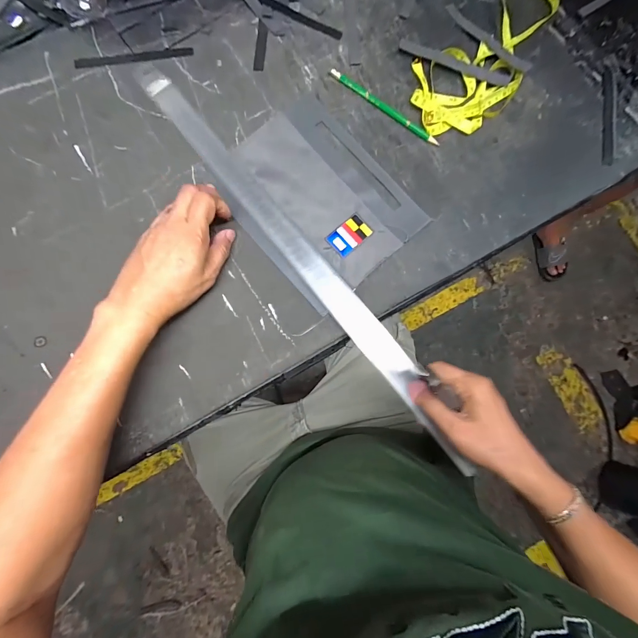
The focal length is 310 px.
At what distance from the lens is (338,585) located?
27.0cm

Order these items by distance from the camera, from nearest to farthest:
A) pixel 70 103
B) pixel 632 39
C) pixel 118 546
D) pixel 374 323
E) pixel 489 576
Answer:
pixel 489 576 < pixel 374 323 < pixel 70 103 < pixel 632 39 < pixel 118 546

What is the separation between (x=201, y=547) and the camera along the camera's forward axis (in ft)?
3.711

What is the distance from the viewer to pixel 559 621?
0.603 feet

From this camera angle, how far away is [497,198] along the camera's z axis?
1.287ft

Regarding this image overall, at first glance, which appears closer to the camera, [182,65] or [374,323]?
[374,323]

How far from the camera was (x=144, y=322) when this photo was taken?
0.281 m

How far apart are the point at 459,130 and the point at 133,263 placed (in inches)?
16.26

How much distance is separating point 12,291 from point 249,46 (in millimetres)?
410

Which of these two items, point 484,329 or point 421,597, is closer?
point 421,597

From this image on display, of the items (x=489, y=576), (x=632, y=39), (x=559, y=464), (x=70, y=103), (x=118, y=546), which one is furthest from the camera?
(x=559, y=464)

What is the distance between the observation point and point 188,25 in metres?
0.403

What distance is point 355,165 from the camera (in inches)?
15.08

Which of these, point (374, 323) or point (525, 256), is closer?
point (374, 323)

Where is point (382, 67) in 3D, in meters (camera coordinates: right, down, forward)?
(0.083, -0.326, 0.406)

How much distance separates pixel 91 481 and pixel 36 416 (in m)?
0.069

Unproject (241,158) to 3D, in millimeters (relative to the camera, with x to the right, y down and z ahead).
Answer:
(-94, -193, 376)

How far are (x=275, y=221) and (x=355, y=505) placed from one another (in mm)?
315

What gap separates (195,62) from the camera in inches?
15.57

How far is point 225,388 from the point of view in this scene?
34.2 centimetres

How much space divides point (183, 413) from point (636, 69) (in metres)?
0.767

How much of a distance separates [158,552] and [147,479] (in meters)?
0.264

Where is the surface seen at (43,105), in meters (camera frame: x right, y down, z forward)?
(-0.333, -0.258, 0.377)
